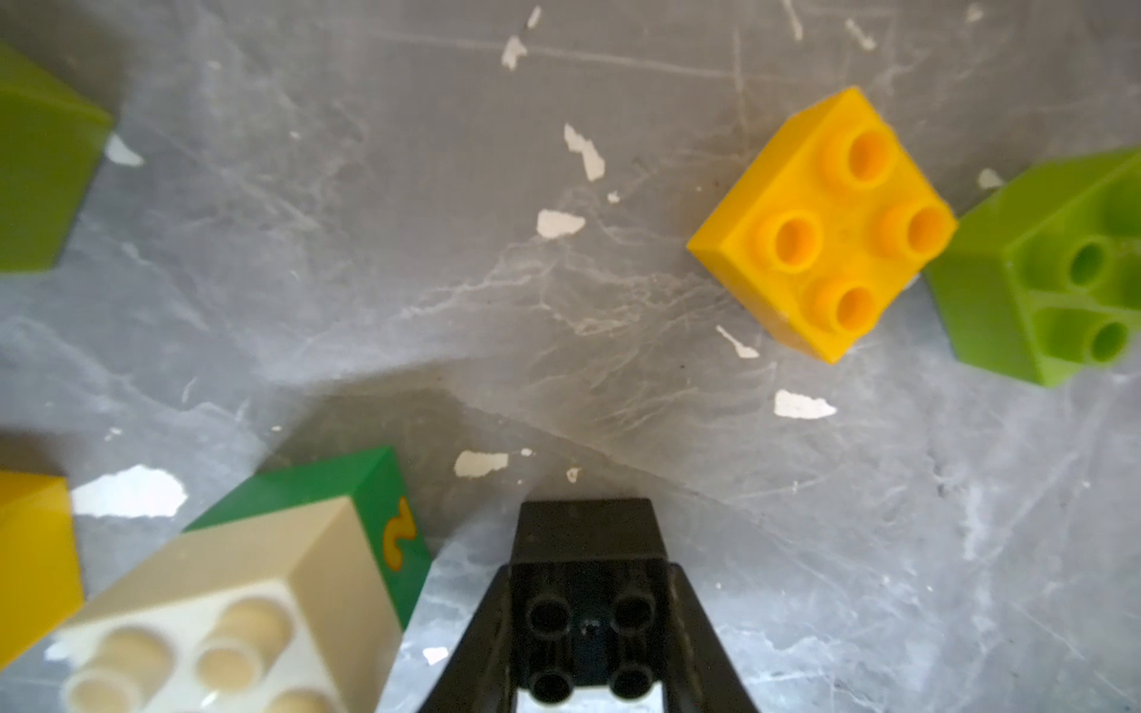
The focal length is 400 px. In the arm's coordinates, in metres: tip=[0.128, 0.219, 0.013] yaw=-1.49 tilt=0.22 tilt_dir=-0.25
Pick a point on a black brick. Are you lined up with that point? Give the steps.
Black brick: at (586, 531)
Going straight down, the gripper lands at: (586, 584)
Offset right in the picture ~ -0.001 m
Offset up in the picture ~ 0.017 m
Picture right, in the arm's axes = (cos(yaw), sin(yaw)) = (cos(-1.49), sin(-1.49)) = (0.081, -0.997)
Picture up, in the arm's axes = (-sin(yaw), cos(yaw)) = (0.997, 0.081)
Move = offset right * picture right + offset up * picture up = -0.001 * (0.081, -0.997) + 0.017 * (0.997, 0.081) = (0.017, 0.002) m
New position = tip + move = (0.128, 0.219) + (0.017, 0.002) = (0.145, 0.221) m
Distance to move = sqrt(0.017**2 + 0.002**2) = 0.017 m
Lined up (within 0.02 m)? 0.017 < 0.02, so yes
